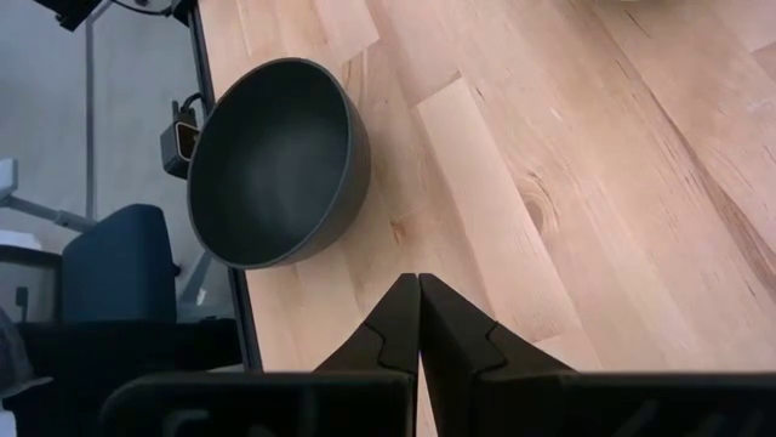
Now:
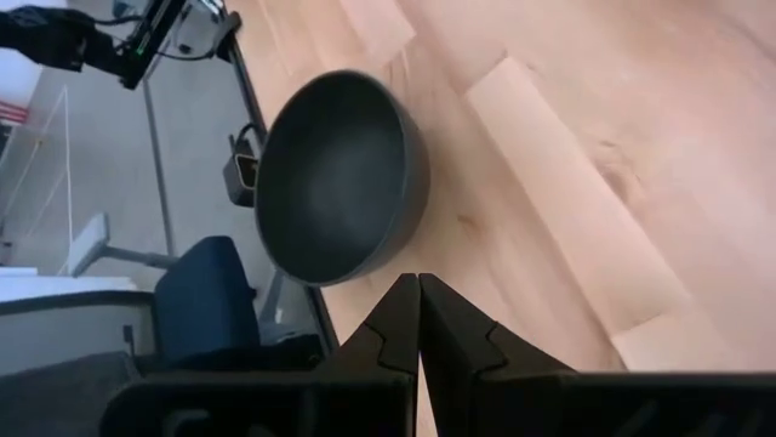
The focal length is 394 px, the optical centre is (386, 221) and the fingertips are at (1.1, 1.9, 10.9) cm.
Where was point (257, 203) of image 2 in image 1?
[191, 175]
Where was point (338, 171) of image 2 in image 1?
[281, 157]
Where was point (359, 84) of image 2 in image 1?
[315, 75]
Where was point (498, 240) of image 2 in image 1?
[425, 251]
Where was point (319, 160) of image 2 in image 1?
[263, 143]
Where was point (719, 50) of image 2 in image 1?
[634, 110]
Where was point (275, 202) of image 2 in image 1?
[210, 176]
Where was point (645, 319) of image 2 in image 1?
[541, 338]
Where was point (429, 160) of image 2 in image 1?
[371, 162]
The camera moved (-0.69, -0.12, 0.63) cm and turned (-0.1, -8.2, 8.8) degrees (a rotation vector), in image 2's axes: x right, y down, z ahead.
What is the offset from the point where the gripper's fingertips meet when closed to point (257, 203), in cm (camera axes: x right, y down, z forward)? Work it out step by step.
In image 1: (191, 175)
Lens distortion: small
Without the rotation = (191, 175) rotated by (0.1, 8.2, -8.8) degrees = (252, 201)
Parallax in x = 252 - 257 = -5 px, too small to triangulate
Estimated depth ≈ 31.8 cm
Right of the camera = (x - centre x) · depth / focal length = (257 - 386) · 31.8 / 394 = -10.4 cm
Down from the camera = (y - centre y) · depth / focal length = (203 - 221) · 31.8 / 394 = -1.5 cm
From the fingertips = (right, down, depth) - fingertips = (-10.4, -1.5, 31.8) - (1.1, 1.9, 10.9) = (-11.5, -3.4, 20.9) cm
Would closing now pinch that exact spot? no
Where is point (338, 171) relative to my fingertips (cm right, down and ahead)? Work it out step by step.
In image 1: (281, 157)
Lens distortion: small
Without the rotation = (281, 157) rotated by (0.1, 8.2, -8.8) degrees = (331, 170)
Parallax in x = 331 - 338 = -7 px, too small to triangulate
Estimated depth ≈ 33.3 cm
Right of the camera = (x - centre x) · depth / focal length = (338 - 386) · 33.3 / 394 = -4.1 cm
Down from the camera = (y - centre y) · depth / focal length = (171 - 221) · 33.3 / 394 = -4.2 cm
From the fingertips = (right, down, depth) - fingertips = (-4.1, -4.2, 33.3) - (1.1, 1.9, 10.9) = (-5.2, -6.1, 22.4) cm
Would closing now pinch that exact spot? no
